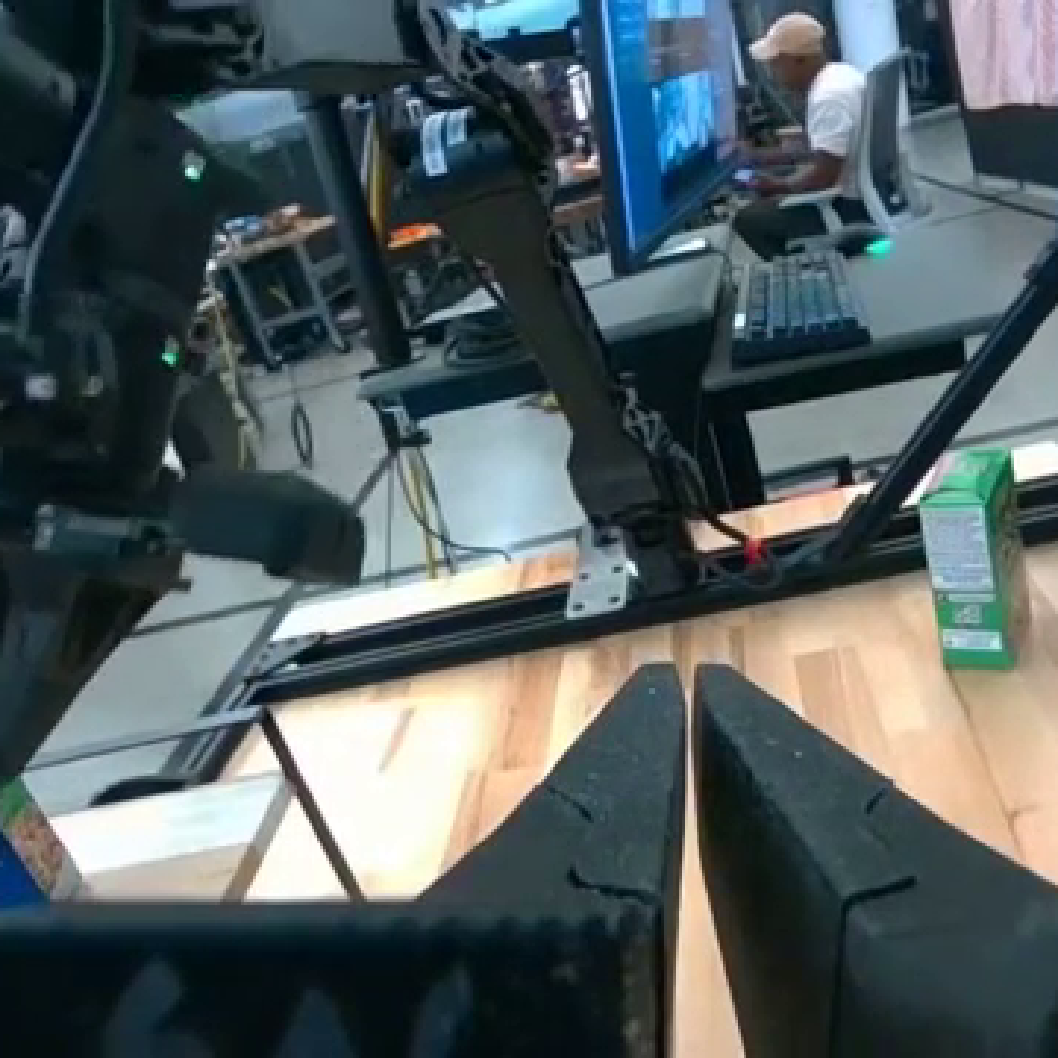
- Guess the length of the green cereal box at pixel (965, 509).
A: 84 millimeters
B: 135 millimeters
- B
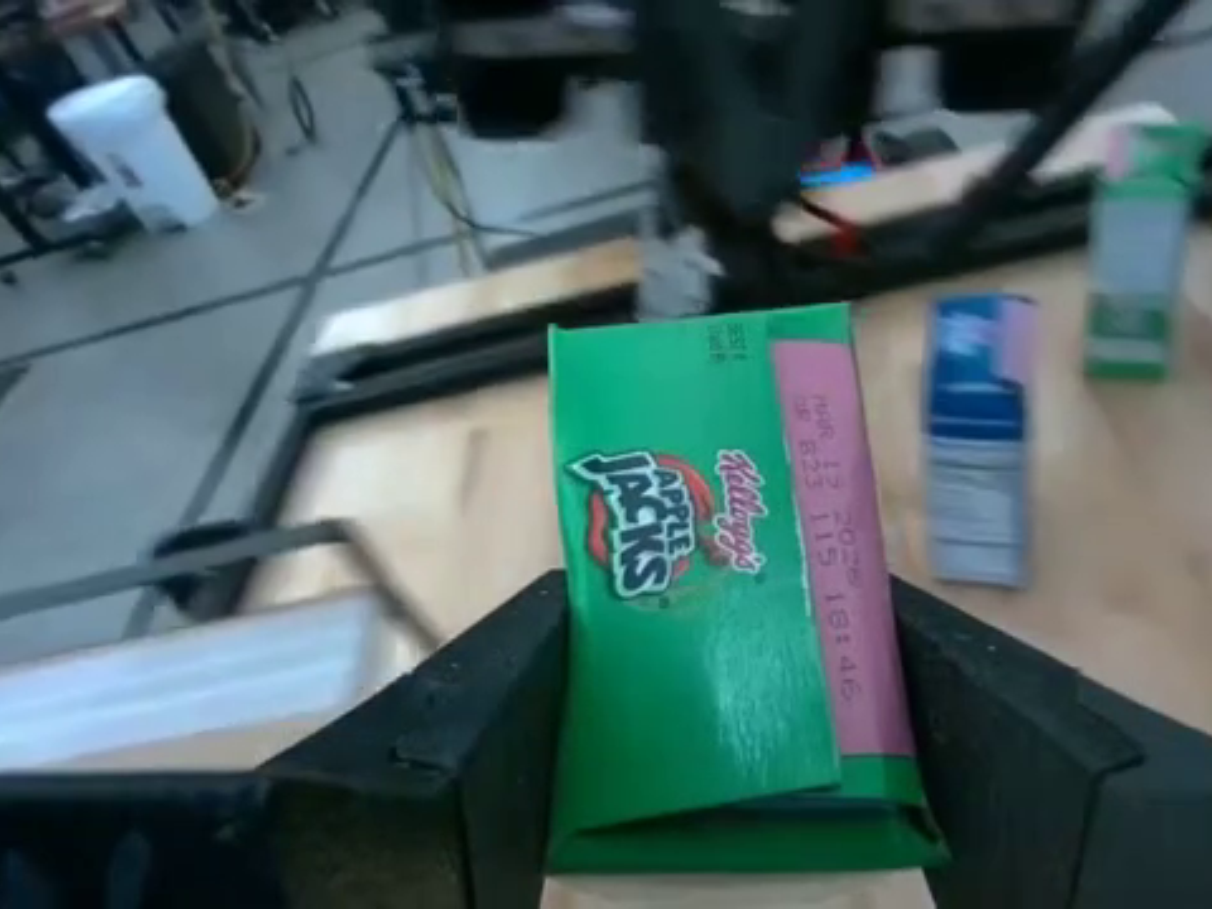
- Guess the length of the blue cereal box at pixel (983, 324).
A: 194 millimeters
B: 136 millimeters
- B
